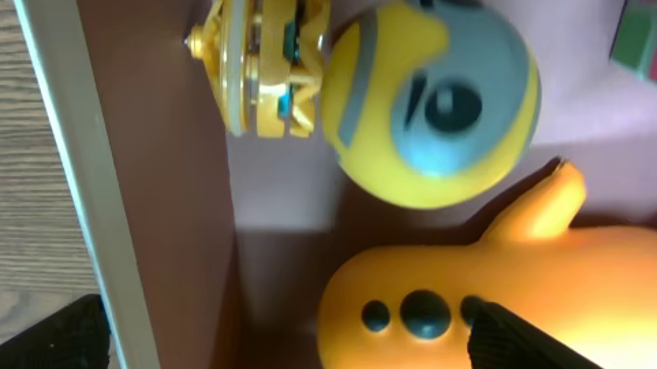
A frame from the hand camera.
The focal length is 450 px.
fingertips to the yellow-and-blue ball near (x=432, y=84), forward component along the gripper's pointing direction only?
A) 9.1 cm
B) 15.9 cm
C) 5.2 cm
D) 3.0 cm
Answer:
D
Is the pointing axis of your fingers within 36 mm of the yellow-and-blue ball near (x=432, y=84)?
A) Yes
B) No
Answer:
B
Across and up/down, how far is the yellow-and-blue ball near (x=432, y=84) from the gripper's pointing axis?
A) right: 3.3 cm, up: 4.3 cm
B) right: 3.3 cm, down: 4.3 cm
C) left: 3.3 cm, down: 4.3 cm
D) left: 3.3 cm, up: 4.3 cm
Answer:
A
